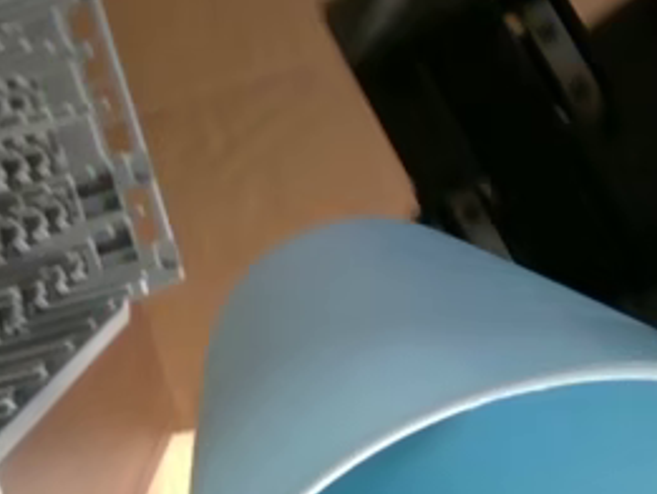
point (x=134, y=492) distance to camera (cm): 83.0
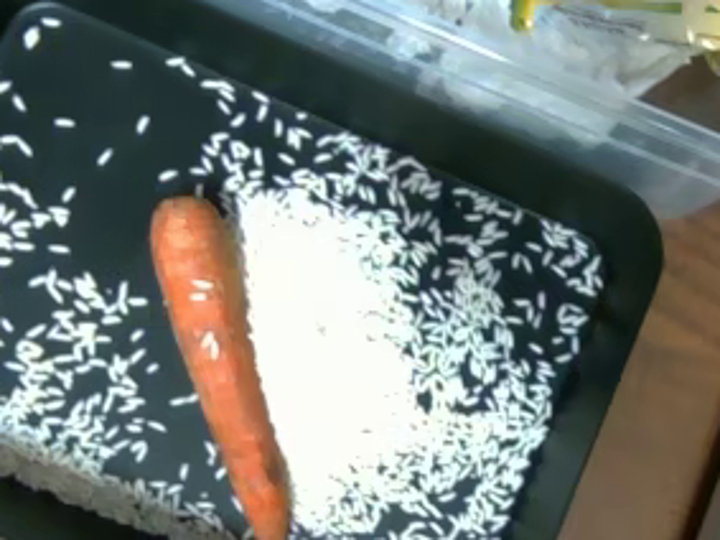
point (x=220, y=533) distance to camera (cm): 30.4
